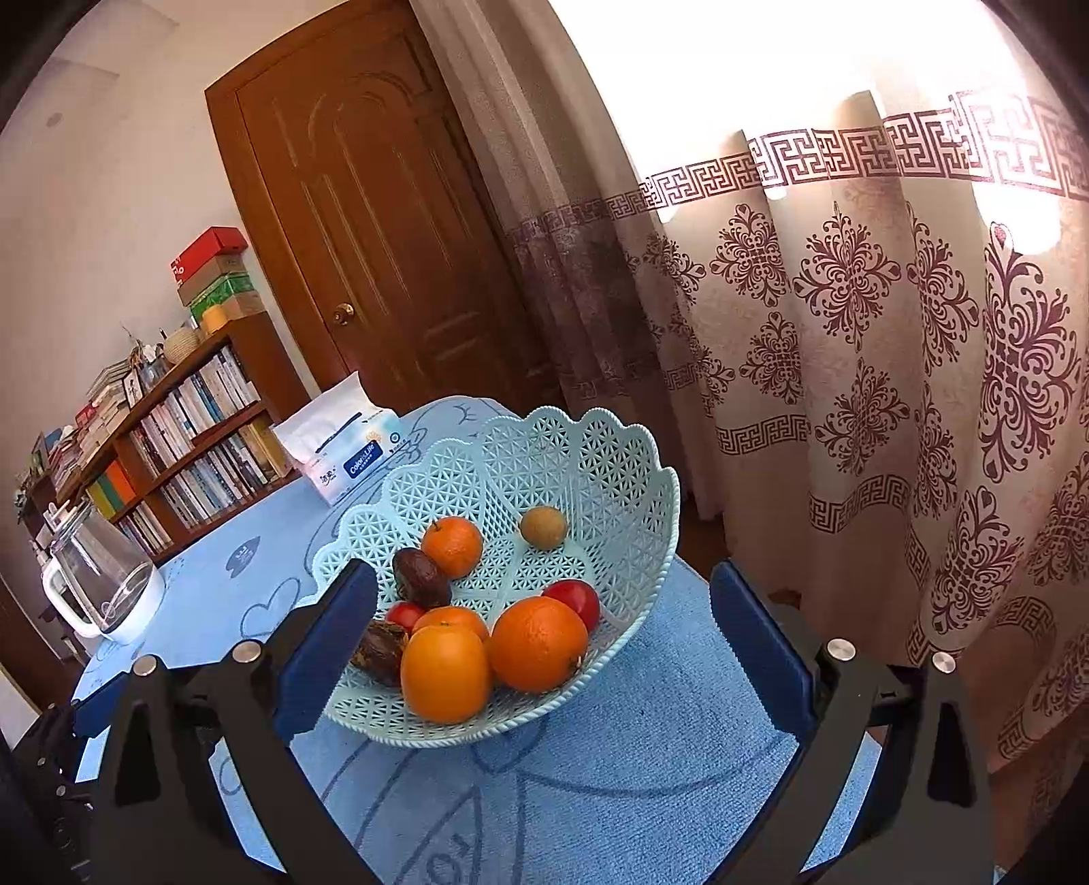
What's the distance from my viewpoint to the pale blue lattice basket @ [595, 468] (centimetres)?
Approximately 24.8 centimetres.
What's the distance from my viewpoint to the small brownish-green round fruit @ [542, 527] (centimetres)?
Approximately 23.5 centimetres.
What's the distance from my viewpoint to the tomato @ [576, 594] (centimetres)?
Approximately 17.9 centimetres.
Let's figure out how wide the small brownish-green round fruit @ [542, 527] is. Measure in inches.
Around 1.1 inches across.
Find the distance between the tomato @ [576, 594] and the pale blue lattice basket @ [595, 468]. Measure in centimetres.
My estimate is 8.8 centimetres.
